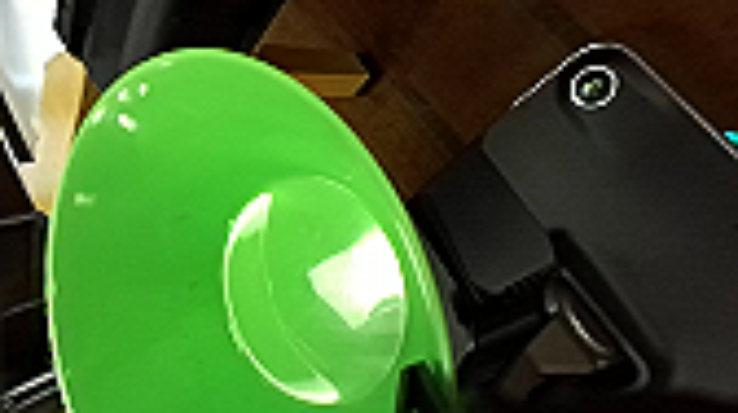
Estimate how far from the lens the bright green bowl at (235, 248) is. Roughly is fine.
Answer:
around 199 mm
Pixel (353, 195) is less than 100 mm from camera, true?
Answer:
no
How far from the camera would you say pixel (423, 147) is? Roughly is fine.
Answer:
around 1012 mm
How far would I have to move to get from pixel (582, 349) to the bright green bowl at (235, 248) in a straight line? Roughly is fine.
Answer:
around 471 mm
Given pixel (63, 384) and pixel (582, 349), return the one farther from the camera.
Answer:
pixel (582, 349)
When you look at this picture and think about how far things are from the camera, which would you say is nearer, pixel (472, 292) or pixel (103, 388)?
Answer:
pixel (103, 388)
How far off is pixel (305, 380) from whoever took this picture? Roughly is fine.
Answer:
around 182 mm
